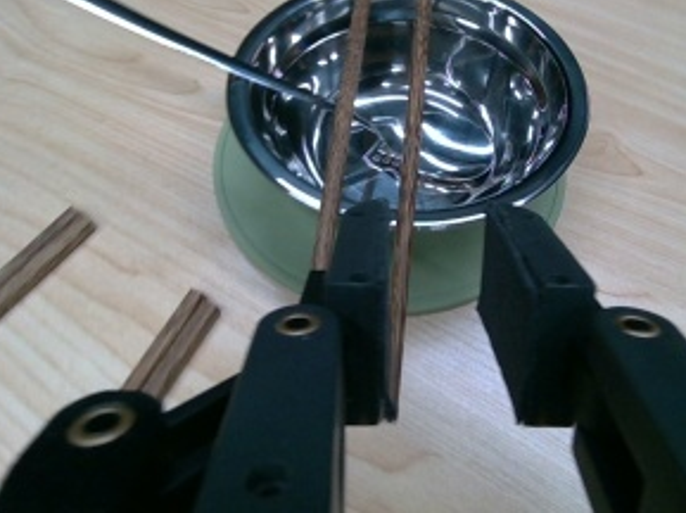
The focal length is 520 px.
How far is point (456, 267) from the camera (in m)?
0.210
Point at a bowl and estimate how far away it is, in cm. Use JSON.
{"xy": [506, 103], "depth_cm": 22.8}
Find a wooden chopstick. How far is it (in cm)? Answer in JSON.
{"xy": [174, 345], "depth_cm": 19.1}
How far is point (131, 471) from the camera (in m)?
0.051
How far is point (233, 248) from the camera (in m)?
0.217
